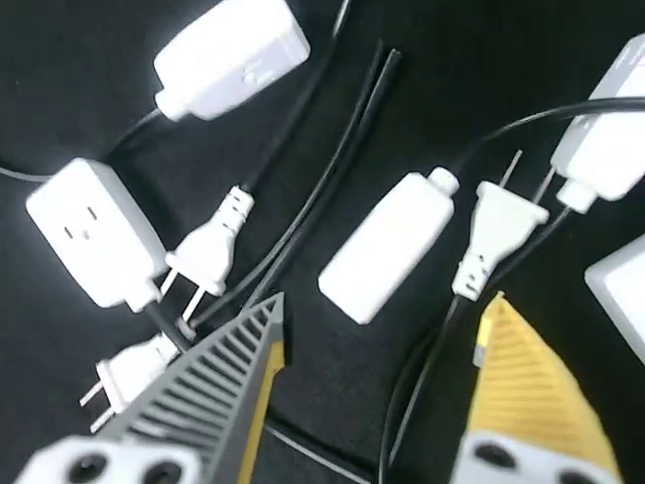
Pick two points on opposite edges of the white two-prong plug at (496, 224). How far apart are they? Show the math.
True span ≈ 2.0 cm
Opposite edges: (475, 206), (520, 246)
Apparent span = √((520 - 475)² + (246 - 206)²) = 60 px
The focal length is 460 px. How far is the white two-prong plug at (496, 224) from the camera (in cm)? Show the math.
Depth = focal length × true span / apparent span = 460 × 2.0 / 60 = 15.3 cm
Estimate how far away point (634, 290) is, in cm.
14.3
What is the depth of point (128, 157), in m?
0.181
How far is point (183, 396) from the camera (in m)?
0.090
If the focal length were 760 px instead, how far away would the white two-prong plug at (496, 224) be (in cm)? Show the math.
Depth = focal length × true span / apparent span = 760 × 2.0 / 60 = 25.3 cm
